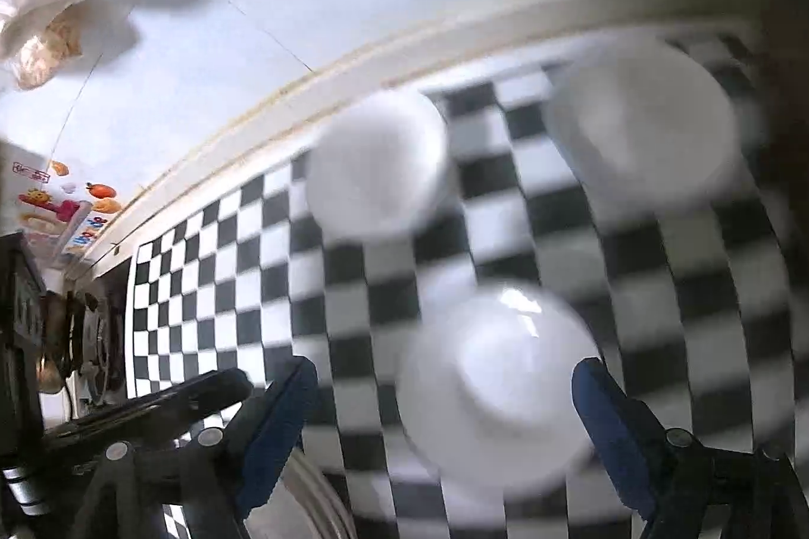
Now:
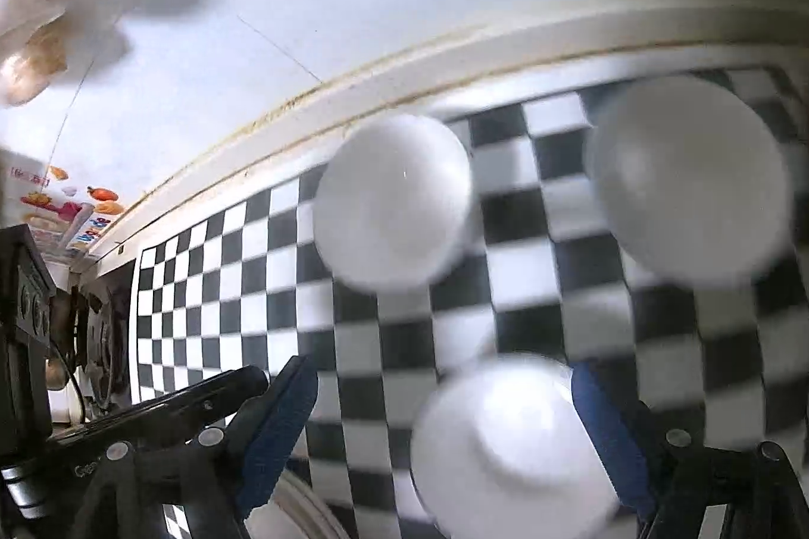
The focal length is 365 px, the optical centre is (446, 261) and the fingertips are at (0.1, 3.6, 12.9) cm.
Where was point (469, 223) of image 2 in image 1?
[447, 180]
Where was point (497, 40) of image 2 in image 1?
[471, 26]
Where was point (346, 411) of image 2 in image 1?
[336, 372]
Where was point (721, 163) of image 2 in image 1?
[675, 114]
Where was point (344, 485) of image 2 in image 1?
[335, 449]
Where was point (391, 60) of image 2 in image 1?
[376, 48]
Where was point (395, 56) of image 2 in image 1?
[379, 44]
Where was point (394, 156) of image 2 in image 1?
[378, 129]
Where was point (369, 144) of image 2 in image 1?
[355, 120]
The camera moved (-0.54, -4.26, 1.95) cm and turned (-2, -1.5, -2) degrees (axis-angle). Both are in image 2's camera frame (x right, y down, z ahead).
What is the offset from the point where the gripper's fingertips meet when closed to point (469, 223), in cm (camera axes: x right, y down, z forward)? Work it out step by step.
Same point in image 1: (447, 180)
Lens distortion: small
With the camera's turn undone = (447, 180) rotated by (2, 1.5, 2) degrees = (460, 167)
Parallax in y = 167 - 223 = -56 px
Pixels from centre = 167 - 261 = -94 px
Depth = (focal length * move down - pixels from centre * move ahead) / parallax = (365 * (-4.26) - (-94) * 1.95) / (-56) = (-1554.9 - (-183.3)) / (-56) = -1371.6 / (-56) = 24.5 cm
Right of the camera = (x - centre x) * depth / focal length = (469 - 446) * 24.5 / 365 = 1.5 cm
Down from the camera = (y - centre y) * depth / focal length = (223 - 261) * 24.5 / 365 = -2.6 cm
Offset = (right, down, depth) - fingertips = (1.5, -2.6, 24.5) - (0.1, 3.6, 12.9) = (1.4, -6.2, 11.6) cm
Is that point where the fingertips would close? no
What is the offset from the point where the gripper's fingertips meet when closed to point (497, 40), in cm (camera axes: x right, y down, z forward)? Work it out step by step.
Same point in image 1: (471, 26)
Lens distortion: too large to triangulate
Depth by eye: about 24.5 cm
Right of the camera: about 4.0 cm
Down from the camera: about -17.3 cm
Offset = (right, down, depth) - fingertips = (4.0, -17.3, 24.5) - (0.1, 3.6, 12.9) = (3.9, -20.9, 11.6) cm
Is that point where the fingertips would close? no
